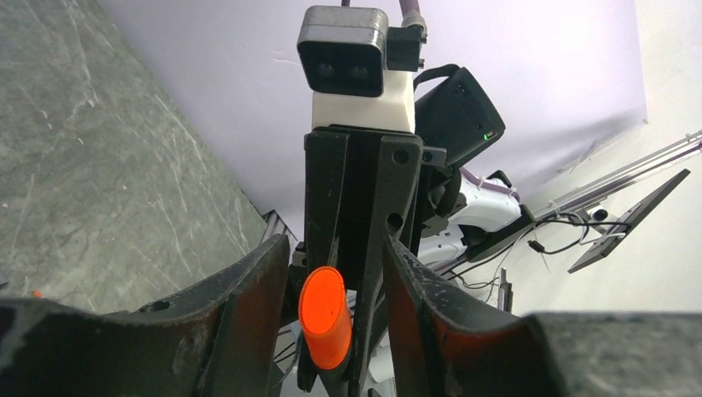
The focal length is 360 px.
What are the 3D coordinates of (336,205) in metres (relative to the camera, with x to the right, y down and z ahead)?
(-0.007, 0.002, 0.181)

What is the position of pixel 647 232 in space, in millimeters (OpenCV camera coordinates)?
(839, 91, 996)

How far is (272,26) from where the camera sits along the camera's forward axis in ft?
2.131

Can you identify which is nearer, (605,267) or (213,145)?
(213,145)

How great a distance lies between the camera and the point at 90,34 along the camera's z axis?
20.41 inches

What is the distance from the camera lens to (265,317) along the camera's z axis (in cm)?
11.0

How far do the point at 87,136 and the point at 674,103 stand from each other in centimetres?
116.5

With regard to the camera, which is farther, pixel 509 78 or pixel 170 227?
pixel 509 78

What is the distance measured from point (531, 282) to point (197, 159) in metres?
0.923

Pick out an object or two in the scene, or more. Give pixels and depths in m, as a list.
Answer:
- orange cap (324, 318): 0.115 m

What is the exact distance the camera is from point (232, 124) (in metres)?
0.717

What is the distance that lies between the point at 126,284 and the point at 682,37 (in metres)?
1.121

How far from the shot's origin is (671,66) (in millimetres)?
794

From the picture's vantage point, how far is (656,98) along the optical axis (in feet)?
2.701

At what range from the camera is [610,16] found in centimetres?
71.4

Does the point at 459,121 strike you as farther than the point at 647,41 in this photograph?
No

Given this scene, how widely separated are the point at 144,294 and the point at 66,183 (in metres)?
0.138

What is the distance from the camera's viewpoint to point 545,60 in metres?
0.727
